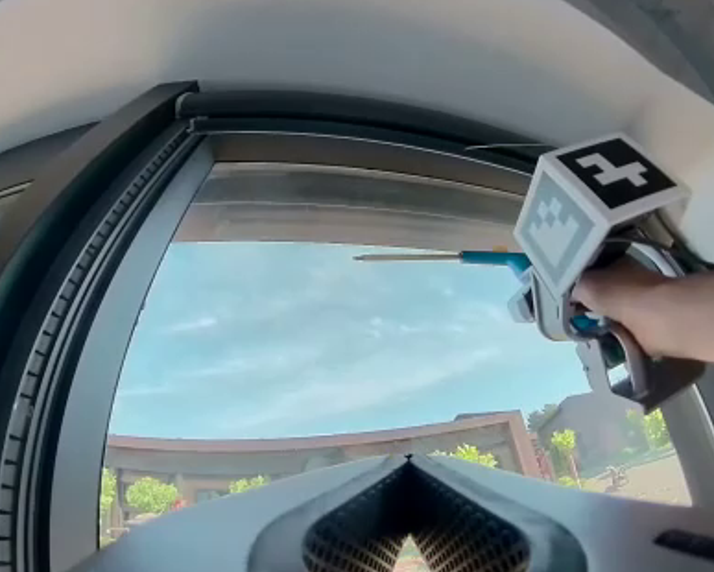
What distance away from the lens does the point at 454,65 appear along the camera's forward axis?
392mm

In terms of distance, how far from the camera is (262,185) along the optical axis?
0.448 meters

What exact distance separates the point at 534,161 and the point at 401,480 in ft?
1.687

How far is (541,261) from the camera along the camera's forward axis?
155 mm

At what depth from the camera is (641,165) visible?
0.102 meters

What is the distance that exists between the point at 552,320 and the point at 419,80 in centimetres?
45.6

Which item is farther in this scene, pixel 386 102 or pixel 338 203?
pixel 338 203

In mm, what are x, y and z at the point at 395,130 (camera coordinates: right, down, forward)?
(49, -223, 376)

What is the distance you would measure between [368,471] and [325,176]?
1.495 feet

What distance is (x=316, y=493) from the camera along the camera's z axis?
7.1 cm

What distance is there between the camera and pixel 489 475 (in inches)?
2.83

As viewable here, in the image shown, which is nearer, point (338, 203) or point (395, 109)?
point (395, 109)

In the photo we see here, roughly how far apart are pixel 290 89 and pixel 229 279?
1.058ft

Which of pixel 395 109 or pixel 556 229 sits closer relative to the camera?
pixel 556 229

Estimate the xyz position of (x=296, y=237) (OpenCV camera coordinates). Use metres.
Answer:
(-0.098, -0.079, 0.454)

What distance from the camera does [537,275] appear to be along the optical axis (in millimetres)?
161

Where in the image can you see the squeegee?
(441, 257)

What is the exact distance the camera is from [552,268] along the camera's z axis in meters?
0.144
